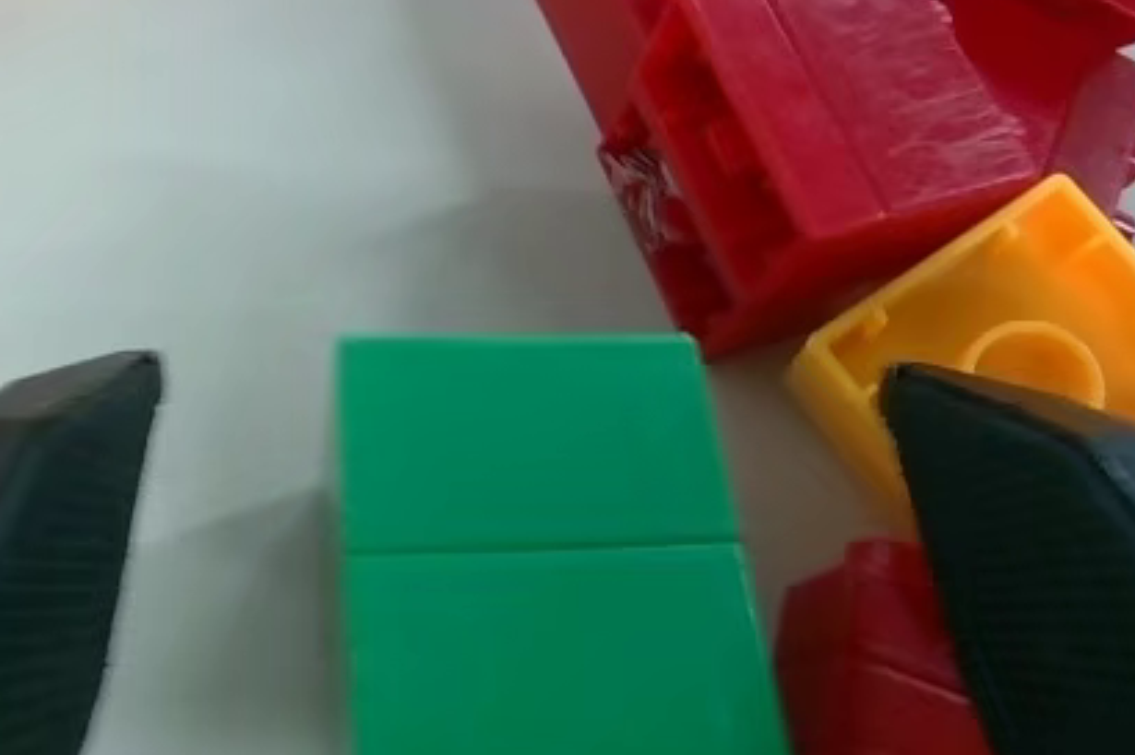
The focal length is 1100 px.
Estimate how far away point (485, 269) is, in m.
0.129
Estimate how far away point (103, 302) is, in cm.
12.2
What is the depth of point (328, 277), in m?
0.126
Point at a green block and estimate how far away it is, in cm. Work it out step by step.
Position in the image: (480, 443)
Opposite edges: (342, 445), (715, 442)
Size in the image = √((715 - 342)² + (445 - 442)²) = 373 px
Actual size ≈ 3.2 cm
Distance = focal length × actual size / size in the image = 1100 × 3.2 / 373 = 9.4 cm
